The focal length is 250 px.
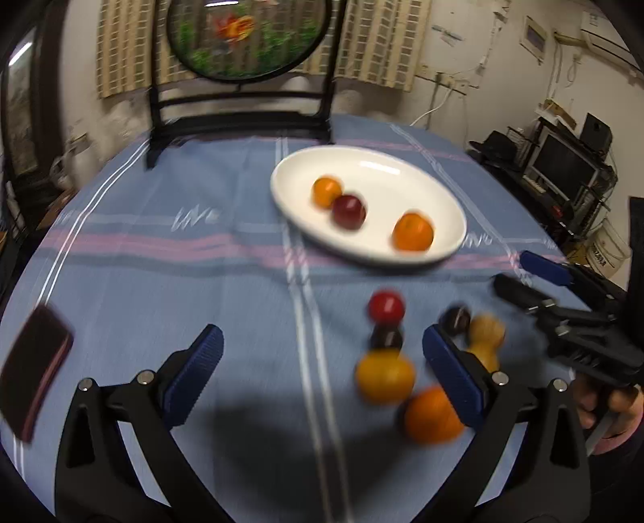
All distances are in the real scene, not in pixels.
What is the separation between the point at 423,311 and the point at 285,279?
13.3 centimetres

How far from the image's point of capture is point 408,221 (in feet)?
0.80

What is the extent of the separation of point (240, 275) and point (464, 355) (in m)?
0.19

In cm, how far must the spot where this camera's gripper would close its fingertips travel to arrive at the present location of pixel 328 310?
7.7

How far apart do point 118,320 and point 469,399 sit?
24.9 centimetres

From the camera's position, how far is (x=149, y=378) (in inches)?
2.41

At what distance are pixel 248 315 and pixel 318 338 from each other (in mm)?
59

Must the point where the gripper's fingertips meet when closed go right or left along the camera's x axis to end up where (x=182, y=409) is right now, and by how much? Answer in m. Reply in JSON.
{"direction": "left", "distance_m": 0.048}

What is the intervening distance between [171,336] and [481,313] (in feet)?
0.96

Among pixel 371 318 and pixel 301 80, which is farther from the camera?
pixel 301 80

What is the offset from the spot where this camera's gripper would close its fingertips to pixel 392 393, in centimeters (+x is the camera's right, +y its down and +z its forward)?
(4.6, 5.4, 0.6)

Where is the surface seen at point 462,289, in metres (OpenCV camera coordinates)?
(0.153, 0.037, 0.237)

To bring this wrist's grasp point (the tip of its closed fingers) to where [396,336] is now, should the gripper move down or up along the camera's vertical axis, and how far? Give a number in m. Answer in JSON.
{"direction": "down", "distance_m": 0.024}

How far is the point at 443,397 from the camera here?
128mm

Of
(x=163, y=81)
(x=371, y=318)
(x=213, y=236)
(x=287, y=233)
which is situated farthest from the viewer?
(x=163, y=81)

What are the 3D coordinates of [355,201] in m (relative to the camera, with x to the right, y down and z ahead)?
(0.034, -0.056, 0.250)

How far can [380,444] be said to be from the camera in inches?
5.08

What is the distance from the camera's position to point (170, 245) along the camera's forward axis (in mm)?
225

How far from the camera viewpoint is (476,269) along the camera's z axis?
0.26m

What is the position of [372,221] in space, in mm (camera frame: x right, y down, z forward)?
(61, -41, 295)

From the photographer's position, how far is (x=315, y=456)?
0.392 feet

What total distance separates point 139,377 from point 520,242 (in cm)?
47.4

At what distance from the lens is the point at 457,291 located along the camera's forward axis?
23.5cm

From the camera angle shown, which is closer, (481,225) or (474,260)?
(474,260)

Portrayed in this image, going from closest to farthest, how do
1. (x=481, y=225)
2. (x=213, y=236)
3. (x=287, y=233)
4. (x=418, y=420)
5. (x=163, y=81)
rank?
(x=418, y=420), (x=213, y=236), (x=287, y=233), (x=481, y=225), (x=163, y=81)

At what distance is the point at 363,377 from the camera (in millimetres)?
150
